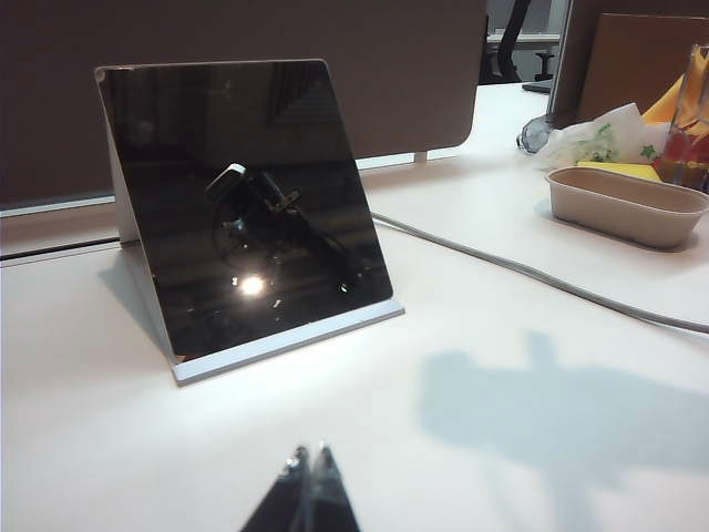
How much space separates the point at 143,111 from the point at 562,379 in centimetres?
37.0

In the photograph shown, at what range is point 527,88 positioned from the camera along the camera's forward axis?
160.7 cm

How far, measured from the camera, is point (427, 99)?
80.9 cm

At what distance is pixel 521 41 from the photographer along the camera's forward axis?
3.359 metres

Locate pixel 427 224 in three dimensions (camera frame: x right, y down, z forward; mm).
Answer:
(78, -53, 620)

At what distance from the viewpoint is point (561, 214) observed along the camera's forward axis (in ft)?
2.097

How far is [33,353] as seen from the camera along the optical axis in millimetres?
381

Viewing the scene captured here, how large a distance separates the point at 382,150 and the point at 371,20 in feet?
0.627

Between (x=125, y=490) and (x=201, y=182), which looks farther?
(x=201, y=182)

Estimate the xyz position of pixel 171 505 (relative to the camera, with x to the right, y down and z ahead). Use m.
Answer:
(-0.101, 0.126, 0.266)

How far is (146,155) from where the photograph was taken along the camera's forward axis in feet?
1.252

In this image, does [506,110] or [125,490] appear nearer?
[125,490]

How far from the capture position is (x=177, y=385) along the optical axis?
0.351 m

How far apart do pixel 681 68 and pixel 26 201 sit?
96.4 centimetres

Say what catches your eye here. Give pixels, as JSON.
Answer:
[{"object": "mirror", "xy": [250, 211]}]

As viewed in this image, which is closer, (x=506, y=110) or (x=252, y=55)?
(x=252, y=55)

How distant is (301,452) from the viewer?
0.982 ft

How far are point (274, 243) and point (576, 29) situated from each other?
0.770 metres
